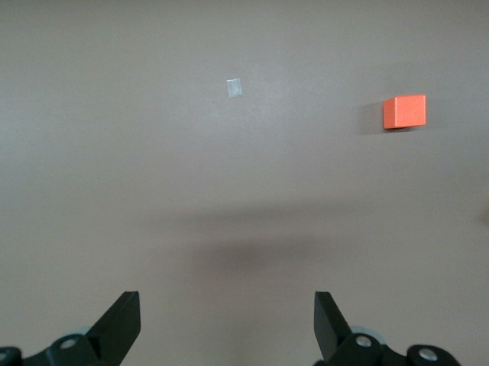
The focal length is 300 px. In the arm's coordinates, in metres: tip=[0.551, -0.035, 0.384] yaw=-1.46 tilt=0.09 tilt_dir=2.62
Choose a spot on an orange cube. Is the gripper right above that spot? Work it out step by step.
Orange cube: at (405, 110)
Going straight down, the gripper lands at: (252, 187)
Offset right in the image ~ 0.250 m
Offset up in the image ~ 0.126 m
Image right, in the arm's axes = (cos(yaw), sin(yaw)) = (cos(-1.46), sin(-1.46)) = (0.111, -0.994)
Image up, in the arm's axes = (-sin(yaw), cos(yaw)) = (0.994, 0.111)
Move = offset right * image right + offset up * image up = 0.250 * (0.111, -0.994) + 0.126 * (0.994, 0.111) = (0.153, -0.235) m
New position = tip + move = (0.551, -0.035) + (0.153, -0.235) = (0.704, -0.270) m
Length of the move = sqrt(0.153**2 + (-0.235)**2) = 0.280 m
Lined up (within 0.02 m)? 0.280 >= 0.02, so no
